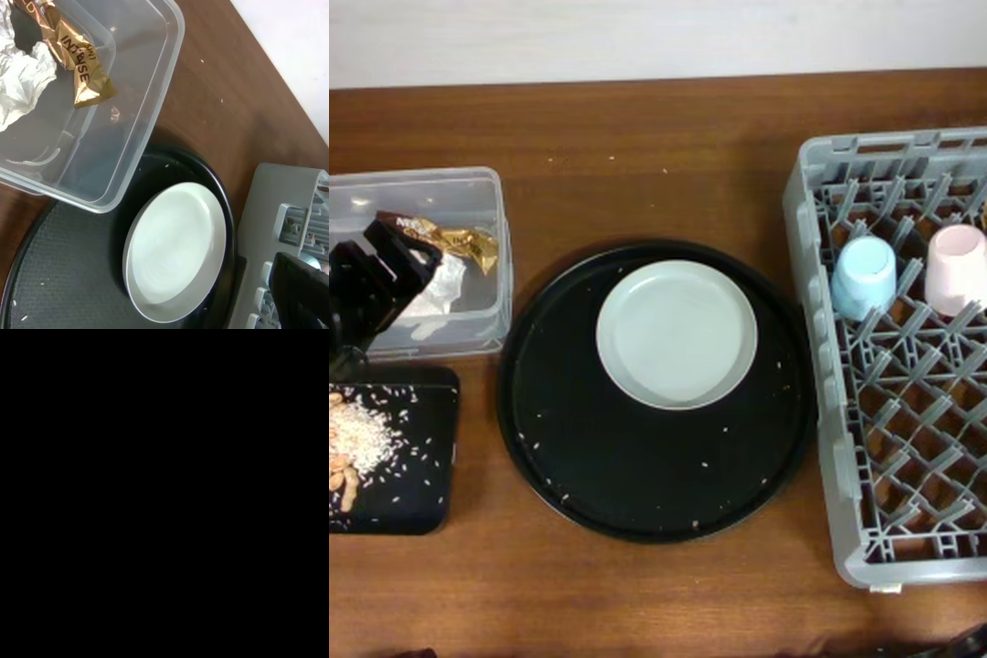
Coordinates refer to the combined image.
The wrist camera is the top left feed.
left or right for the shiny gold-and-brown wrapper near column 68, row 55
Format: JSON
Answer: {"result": "left"}
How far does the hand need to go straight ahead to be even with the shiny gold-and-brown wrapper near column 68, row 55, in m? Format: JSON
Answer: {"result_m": 0.224}
